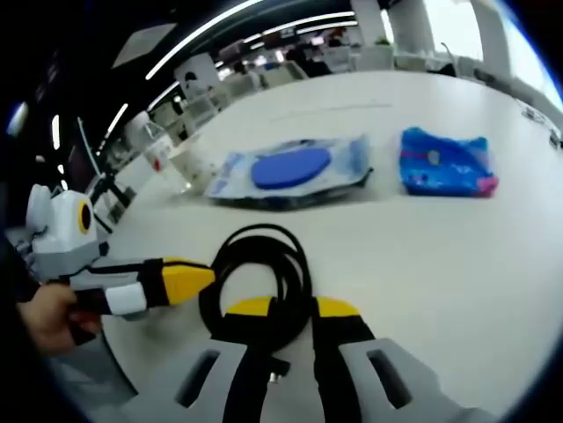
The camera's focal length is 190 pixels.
Checking: how far is the spot at pixel 244,74 from my camera right now? Reply in plain English.
Answer:
Along the camera's viewing axis, the spot at pixel 244,74 is 209.7 centimetres out.
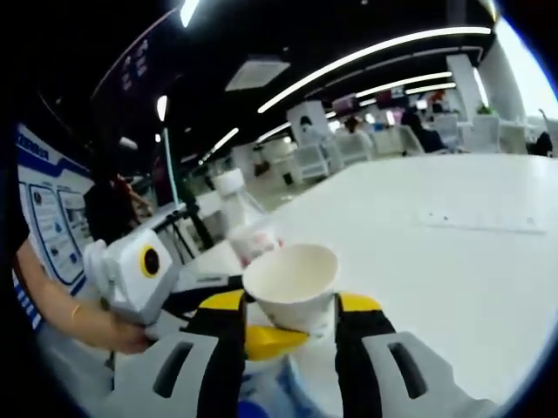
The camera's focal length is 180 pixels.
Checking: how far is the spot at pixel 419,151 from my camera right now? Reply in plain English.
Answer:
Along the camera's viewing axis, the spot at pixel 419,151 is 141.2 centimetres out.
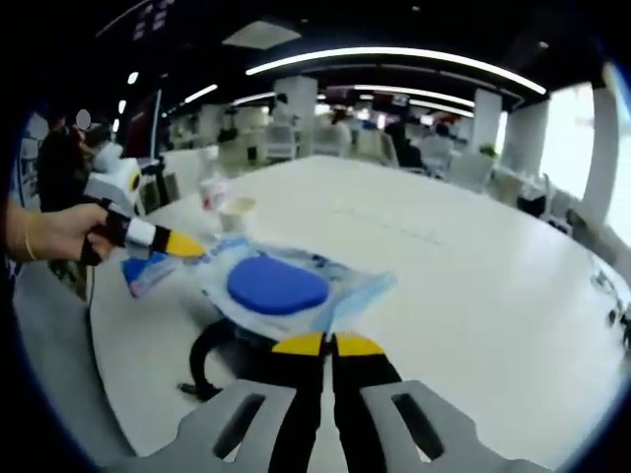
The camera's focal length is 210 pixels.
Checking: how far is the spot at pixel 371,240 from my camera right now? Reply in plain English.
Answer:
Along the camera's viewing axis, the spot at pixel 371,240 is 39.1 centimetres out.
